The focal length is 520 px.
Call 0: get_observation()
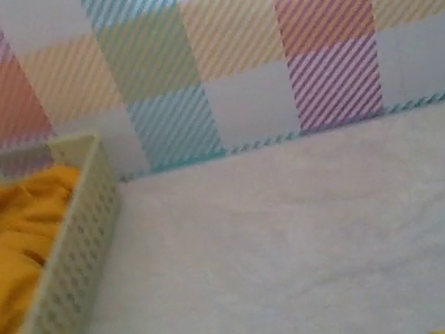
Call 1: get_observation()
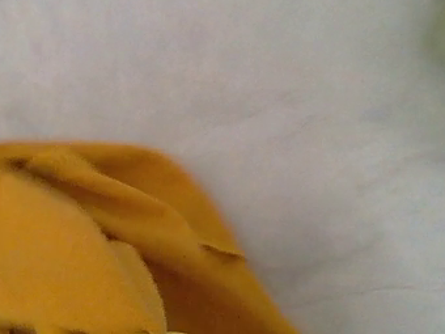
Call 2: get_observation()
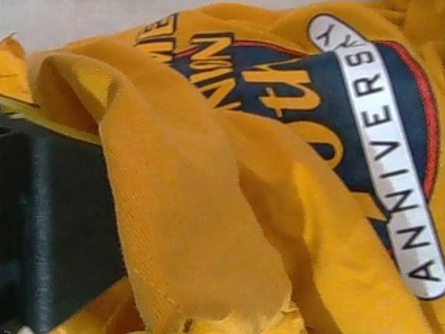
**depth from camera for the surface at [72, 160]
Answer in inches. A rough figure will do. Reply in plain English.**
Its depth is about 5 inches.

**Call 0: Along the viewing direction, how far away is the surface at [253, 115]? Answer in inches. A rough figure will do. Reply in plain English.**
22 inches from the camera.

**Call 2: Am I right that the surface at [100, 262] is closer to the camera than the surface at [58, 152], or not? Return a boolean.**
false

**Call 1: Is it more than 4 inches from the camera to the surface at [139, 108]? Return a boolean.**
true

